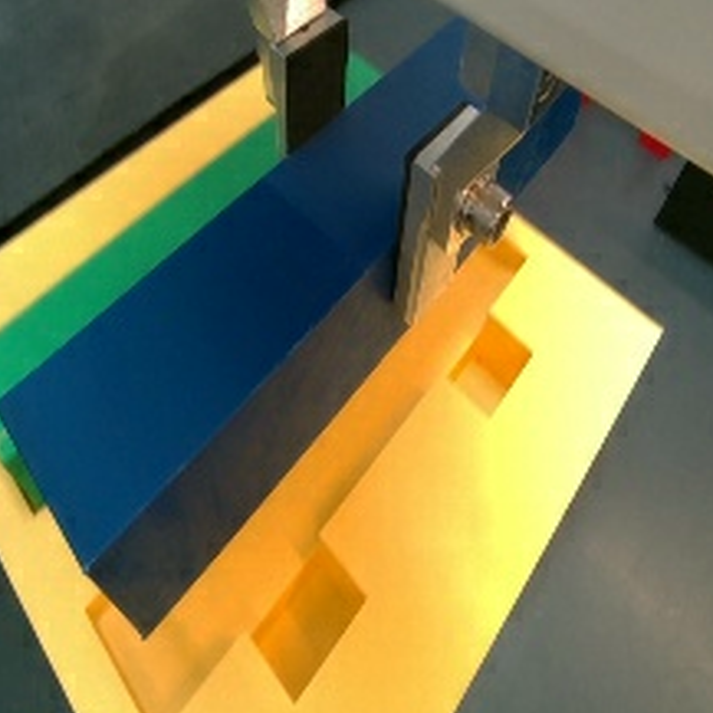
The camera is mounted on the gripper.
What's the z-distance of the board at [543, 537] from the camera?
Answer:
18.2 centimeters
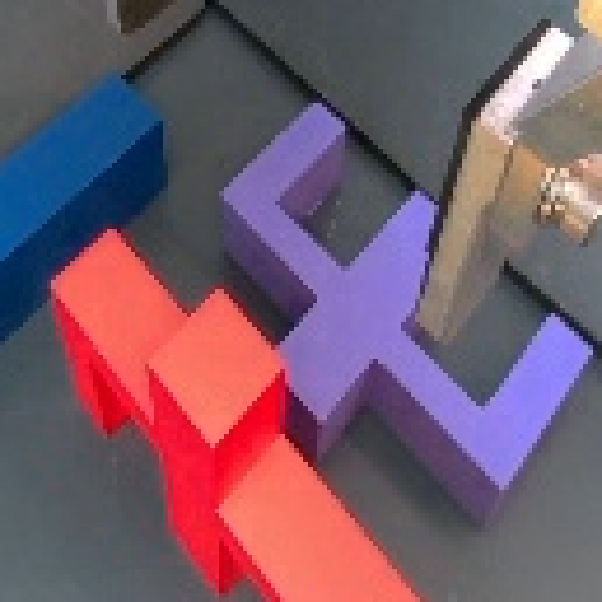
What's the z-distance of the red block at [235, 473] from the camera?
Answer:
23.0 centimeters
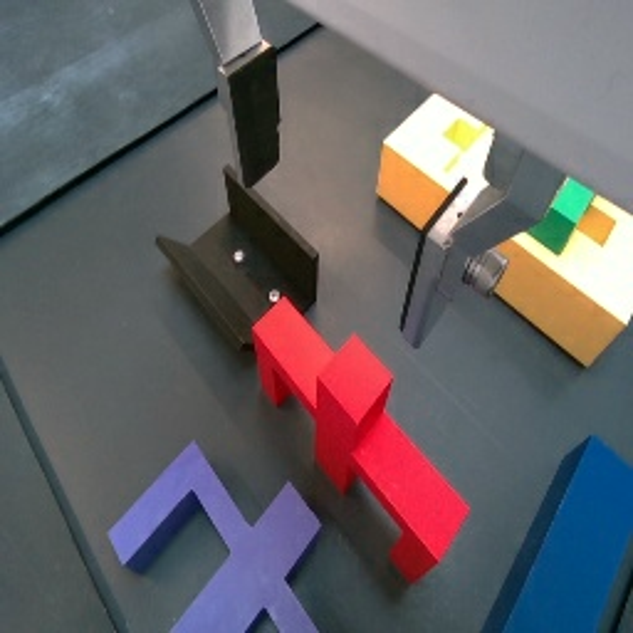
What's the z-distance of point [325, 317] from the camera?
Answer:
35.1 centimeters
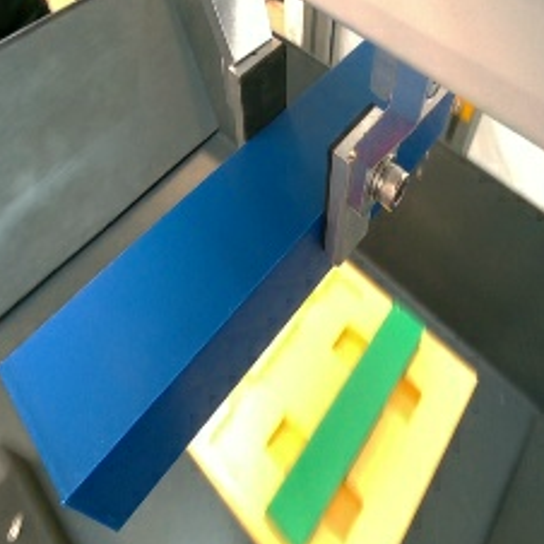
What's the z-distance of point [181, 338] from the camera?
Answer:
10.1 centimeters
